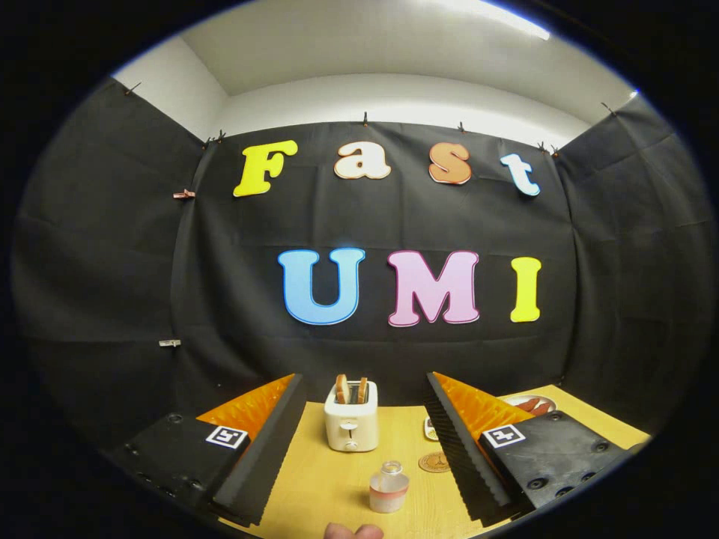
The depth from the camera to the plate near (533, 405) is 52.8 centimeters.
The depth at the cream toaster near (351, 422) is 43.5 centimeters.
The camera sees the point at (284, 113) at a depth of 113.2 centimeters.
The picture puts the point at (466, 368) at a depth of 81.7 centimeters.
